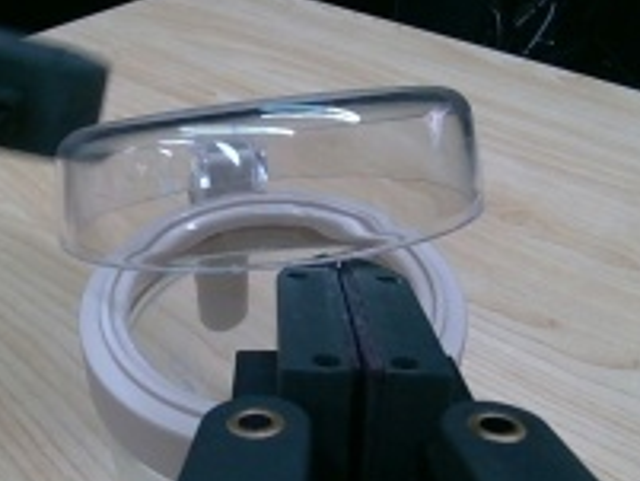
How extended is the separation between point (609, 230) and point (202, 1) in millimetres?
384

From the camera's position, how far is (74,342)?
258 millimetres

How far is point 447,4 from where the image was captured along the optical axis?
5.117 ft

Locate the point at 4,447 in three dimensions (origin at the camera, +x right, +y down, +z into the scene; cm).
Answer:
(-10.4, 6.8, 21.7)

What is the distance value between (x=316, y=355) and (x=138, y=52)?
449 mm

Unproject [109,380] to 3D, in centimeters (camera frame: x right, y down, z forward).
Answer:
(-3.8, 2.6, 12.3)

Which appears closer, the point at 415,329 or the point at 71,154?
the point at 415,329

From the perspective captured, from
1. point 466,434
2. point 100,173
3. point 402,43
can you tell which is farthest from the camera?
point 402,43

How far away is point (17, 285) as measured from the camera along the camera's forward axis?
0.933 feet

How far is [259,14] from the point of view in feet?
1.803

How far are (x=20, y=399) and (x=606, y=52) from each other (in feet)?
5.537

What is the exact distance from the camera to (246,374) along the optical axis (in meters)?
0.091

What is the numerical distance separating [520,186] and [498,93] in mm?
107

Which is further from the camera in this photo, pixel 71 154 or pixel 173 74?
pixel 173 74

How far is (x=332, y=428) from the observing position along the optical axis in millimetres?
77

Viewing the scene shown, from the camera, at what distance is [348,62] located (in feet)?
1.564

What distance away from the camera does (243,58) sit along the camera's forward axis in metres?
0.478

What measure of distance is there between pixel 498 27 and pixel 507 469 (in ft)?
5.786

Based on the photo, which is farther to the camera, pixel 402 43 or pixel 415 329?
pixel 402 43

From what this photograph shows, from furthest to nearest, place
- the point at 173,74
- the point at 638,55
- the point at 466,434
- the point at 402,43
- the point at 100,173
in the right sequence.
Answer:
1. the point at 638,55
2. the point at 402,43
3. the point at 173,74
4. the point at 100,173
5. the point at 466,434

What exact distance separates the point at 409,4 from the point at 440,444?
5.100 feet

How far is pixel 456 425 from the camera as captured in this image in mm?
71

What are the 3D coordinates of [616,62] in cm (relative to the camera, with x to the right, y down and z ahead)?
(66.4, -39.9, 163.3)
